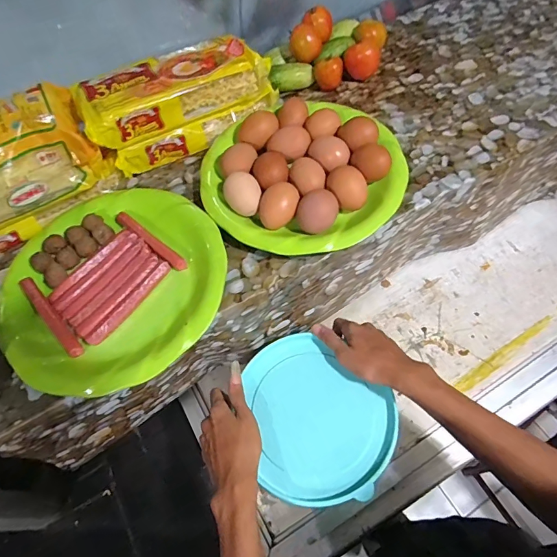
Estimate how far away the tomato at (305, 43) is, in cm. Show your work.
Edge pixels: (305, 23), (306, 63)
True size: about 5.5 cm
Size in pixels = sqrt((306 - 305)^2 + (63 - 23)^2) = 40 px
Focal length: about 400 px
Distance from the camera = focal length * true size / size in pixels = 400 * 5.5 / 40 = 55.0 cm
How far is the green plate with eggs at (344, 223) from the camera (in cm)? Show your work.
Edge pixels: (199, 178), (408, 178)
True size: about 24.7 cm
Size in pixels = 408 - 199 = 209 px
Distance from the camera = focal length * true size / size in pixels = 400 * 24.7 / 209 = 47.3 cm
